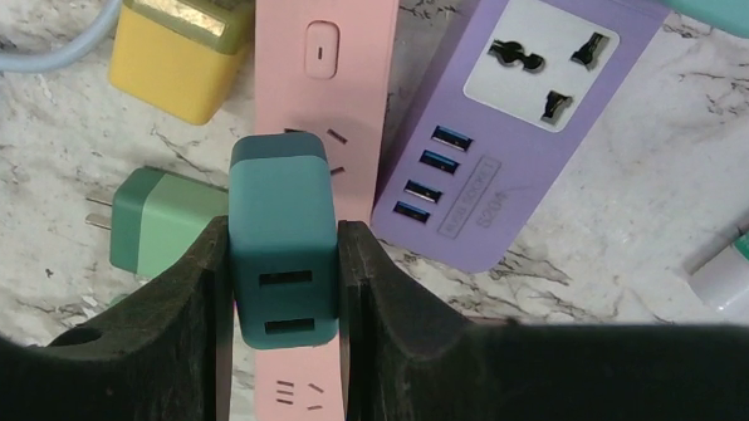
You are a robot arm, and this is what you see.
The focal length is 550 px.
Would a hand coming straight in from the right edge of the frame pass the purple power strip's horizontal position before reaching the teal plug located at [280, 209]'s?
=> yes
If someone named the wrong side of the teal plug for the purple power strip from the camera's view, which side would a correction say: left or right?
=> right
